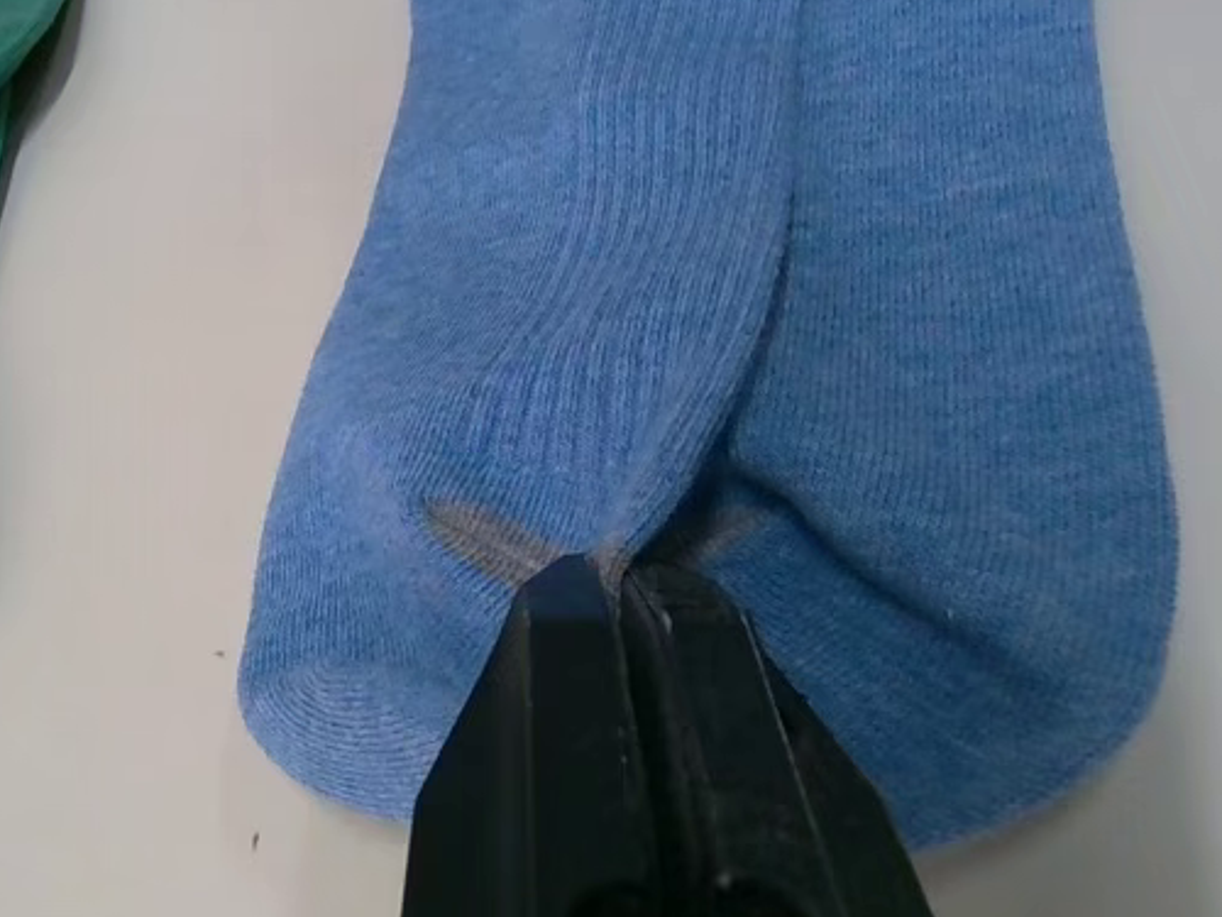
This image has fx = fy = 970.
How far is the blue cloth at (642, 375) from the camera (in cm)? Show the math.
True span ~ 11.0 cm
Edges: (311, 375), (1152, 375)
Apparent span = 1152 - 311 = 841 px
Depth = focal length * true span / apparent span = 970 * 11.0 / 841 = 12.7 cm
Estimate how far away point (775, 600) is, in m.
0.103
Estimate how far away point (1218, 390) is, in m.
0.102
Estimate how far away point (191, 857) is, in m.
0.132
